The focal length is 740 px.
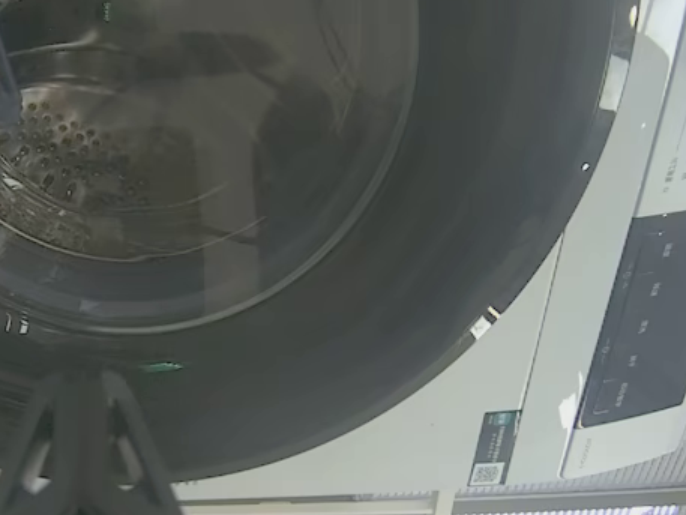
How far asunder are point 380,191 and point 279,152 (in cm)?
5.8

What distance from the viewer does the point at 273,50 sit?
40.3 centimetres

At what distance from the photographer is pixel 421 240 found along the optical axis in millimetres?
419

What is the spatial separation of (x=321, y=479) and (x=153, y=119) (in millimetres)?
270

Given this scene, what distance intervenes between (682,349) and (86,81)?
40.6 centimetres

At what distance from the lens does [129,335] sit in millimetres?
419

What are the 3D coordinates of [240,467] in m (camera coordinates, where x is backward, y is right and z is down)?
(-0.429, -0.057, 0.125)

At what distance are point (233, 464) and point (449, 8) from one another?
0.267 m

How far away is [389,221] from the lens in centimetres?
42.0

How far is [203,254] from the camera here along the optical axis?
428 millimetres

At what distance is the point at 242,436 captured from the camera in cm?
42.5

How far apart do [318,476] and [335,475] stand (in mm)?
11

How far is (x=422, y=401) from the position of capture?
0.498 metres

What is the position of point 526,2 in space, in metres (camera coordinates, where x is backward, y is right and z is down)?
(-0.373, 0.078, -0.113)

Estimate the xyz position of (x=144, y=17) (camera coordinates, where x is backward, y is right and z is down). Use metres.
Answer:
(-0.379, -0.100, -0.126)

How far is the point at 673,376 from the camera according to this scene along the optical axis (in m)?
0.547

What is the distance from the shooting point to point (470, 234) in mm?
415

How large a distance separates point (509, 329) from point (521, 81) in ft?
0.531
